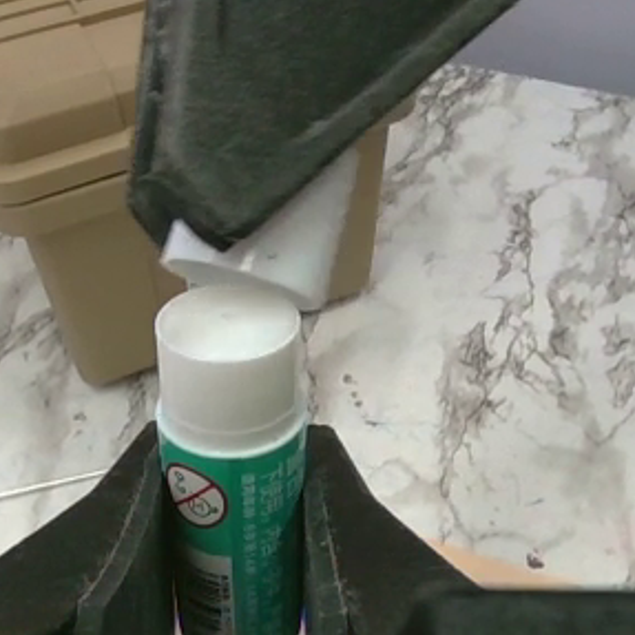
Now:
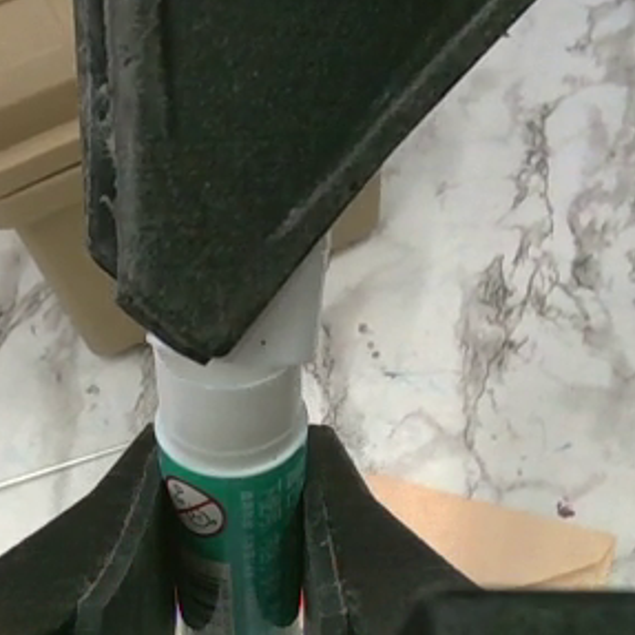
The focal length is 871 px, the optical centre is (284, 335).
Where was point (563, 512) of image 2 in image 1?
[532, 563]
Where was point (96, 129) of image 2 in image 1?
moved
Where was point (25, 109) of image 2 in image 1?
[55, 123]
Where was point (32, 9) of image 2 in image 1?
[70, 38]
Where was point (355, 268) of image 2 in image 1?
[344, 324]
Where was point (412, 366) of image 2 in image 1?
[393, 416]
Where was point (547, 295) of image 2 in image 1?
[525, 361]
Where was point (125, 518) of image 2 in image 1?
on the gripper
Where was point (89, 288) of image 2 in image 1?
[86, 314]
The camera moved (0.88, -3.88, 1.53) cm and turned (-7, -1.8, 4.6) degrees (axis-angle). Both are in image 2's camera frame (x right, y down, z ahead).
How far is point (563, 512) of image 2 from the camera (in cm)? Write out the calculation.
Match in image 1: (532, 563)
Lens distortion: small
With the camera's turn undone = (532, 563) rotated by (7, 1.8, -4.6) degrees = (569, 433)
Shift in y = 433 - 512 = -79 px
Pixels from centre = 433 - 335 = 98 px
Depth = (focal length * move down - pixels from centre * move ahead) / shift = (871 * (-3.88) - 98 * 1.53) / (-79) = (-3379.48 - 149.94) / (-79) = -3529.42 / (-79) = 44.7 cm
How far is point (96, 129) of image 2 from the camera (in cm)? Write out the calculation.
Match in image 1: it moved, so can't triangulate
Depth by eye ≈ 10.2 cm
